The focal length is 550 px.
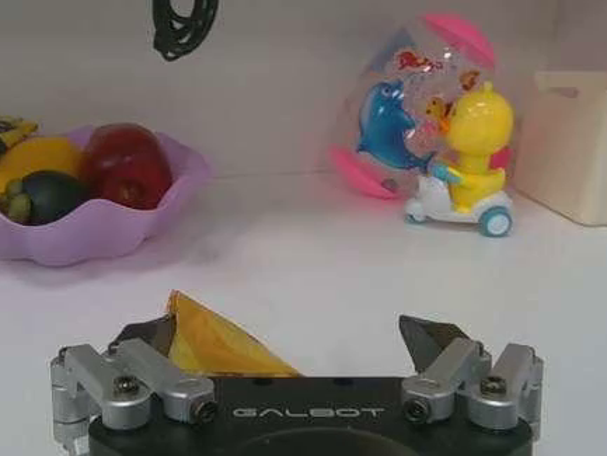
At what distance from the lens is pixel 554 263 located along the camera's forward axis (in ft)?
1.452

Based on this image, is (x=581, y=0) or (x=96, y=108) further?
(x=581, y=0)

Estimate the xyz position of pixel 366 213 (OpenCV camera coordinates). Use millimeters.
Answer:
(56, -13, 504)

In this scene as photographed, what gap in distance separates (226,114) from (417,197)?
208 millimetres

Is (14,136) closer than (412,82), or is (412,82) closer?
(14,136)

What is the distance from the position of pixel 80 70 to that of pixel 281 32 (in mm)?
196

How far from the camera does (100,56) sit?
0.488 m

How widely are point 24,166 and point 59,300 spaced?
0.132 metres

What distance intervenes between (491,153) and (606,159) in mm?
108

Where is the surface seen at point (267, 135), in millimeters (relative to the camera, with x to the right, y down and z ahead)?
(-39, -98, 573)

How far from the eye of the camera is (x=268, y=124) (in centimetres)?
56.8

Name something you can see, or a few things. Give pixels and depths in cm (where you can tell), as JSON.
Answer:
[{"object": "packet", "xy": [219, 344]}, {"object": "duck toy", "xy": [459, 163], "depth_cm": 47.0}, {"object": "purple fruit bowl", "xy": [59, 208], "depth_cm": 36.3}]

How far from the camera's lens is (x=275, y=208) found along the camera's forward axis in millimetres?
504

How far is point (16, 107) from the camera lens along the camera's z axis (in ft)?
1.577

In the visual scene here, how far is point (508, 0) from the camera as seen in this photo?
1.980ft

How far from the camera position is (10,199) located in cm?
35.4

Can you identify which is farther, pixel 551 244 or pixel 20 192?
pixel 551 244

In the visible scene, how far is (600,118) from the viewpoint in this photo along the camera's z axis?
0.480 m
